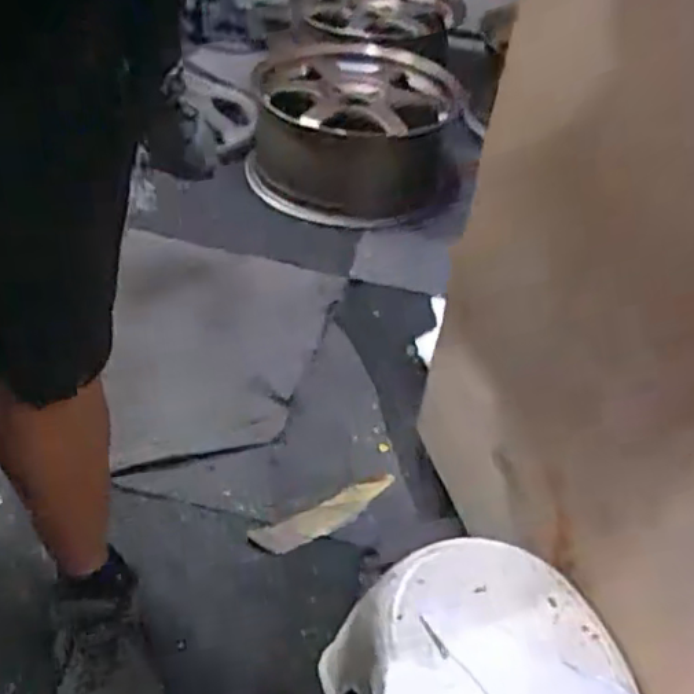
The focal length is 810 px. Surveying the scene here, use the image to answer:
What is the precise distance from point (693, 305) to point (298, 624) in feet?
2.011

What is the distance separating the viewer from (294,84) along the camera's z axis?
1751mm

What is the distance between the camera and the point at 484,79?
225.2 centimetres

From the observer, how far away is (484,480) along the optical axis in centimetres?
101.7

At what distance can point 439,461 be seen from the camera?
1123 millimetres

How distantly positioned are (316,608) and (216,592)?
13.9cm

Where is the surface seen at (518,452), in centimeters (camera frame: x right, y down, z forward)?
(19.7, 12.7, 96.8)

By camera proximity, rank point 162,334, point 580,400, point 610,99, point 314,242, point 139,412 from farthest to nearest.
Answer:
point 314,242
point 162,334
point 139,412
point 580,400
point 610,99

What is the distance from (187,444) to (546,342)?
57.7cm

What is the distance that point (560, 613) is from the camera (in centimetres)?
81.3

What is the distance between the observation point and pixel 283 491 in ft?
3.902

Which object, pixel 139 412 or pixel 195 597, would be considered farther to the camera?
pixel 139 412

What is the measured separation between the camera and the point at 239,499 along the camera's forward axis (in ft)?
3.839

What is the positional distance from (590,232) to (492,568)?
35.0cm

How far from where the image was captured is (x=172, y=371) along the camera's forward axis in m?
1.326

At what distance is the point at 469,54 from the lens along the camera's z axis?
2.261m

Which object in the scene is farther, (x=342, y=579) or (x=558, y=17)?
(x=342, y=579)

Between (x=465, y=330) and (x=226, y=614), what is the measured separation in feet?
1.602

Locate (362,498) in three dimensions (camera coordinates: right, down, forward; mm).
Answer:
(21, 228, 1199)

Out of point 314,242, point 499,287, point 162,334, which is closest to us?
point 499,287

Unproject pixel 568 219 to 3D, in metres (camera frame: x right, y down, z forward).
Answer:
(0.219, -0.125, 0.868)

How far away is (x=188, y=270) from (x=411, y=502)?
615mm
